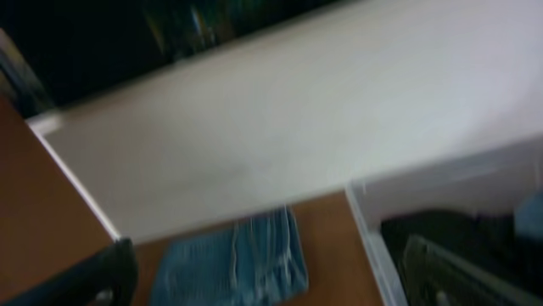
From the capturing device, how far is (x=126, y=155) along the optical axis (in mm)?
660

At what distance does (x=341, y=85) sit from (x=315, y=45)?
9.8 cm

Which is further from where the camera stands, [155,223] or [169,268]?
[155,223]

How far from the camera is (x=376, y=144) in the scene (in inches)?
24.83

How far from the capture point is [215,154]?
657 mm

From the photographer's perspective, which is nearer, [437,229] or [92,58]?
[437,229]

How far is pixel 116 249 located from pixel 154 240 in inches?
28.77

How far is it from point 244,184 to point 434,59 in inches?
19.51

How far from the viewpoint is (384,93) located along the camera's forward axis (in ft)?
1.89

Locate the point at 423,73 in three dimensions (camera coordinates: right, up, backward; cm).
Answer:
(30.7, 16.3, -55.6)

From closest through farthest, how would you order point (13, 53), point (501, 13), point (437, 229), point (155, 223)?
point (437, 229)
point (501, 13)
point (13, 53)
point (155, 223)

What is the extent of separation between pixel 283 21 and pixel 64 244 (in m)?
0.68

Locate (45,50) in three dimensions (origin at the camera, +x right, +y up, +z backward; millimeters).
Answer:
(-479, 217, -574)

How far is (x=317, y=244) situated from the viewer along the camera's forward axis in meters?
0.53

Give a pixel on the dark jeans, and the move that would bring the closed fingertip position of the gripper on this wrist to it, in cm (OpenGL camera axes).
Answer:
(233, 268), offset (-6.9, -17.0, -39.6)

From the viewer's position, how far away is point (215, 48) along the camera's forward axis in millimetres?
562

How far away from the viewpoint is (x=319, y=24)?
0.52m

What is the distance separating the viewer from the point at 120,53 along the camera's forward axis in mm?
573
